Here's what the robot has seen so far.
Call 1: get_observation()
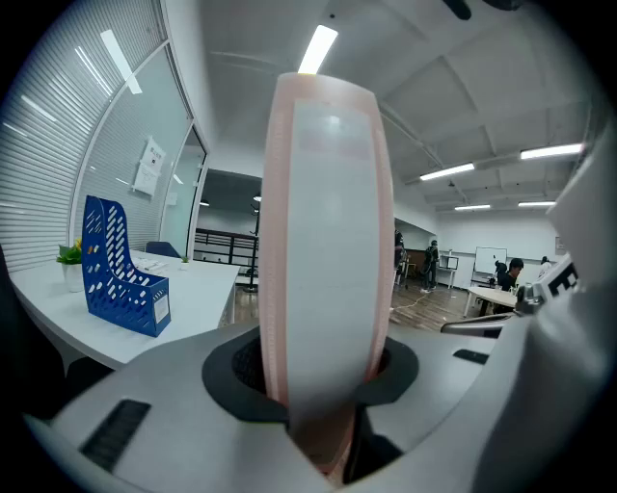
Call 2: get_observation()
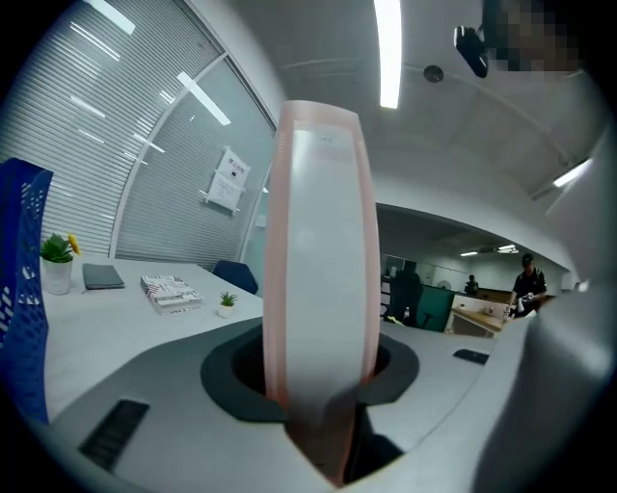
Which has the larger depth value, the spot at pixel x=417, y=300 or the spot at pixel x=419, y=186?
The spot at pixel x=419, y=186 is the farther one.

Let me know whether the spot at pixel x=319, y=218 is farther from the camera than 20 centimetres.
no

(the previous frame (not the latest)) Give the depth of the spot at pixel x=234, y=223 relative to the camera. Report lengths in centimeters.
The depth is 504 centimetres.

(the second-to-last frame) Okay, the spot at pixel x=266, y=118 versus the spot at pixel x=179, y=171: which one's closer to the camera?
The spot at pixel x=179, y=171 is closest.

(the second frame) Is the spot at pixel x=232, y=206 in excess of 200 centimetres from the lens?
no

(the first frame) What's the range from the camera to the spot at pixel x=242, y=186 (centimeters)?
438 centimetres from the camera.

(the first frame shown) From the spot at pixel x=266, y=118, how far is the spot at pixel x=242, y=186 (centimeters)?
I'd say 242 centimetres.

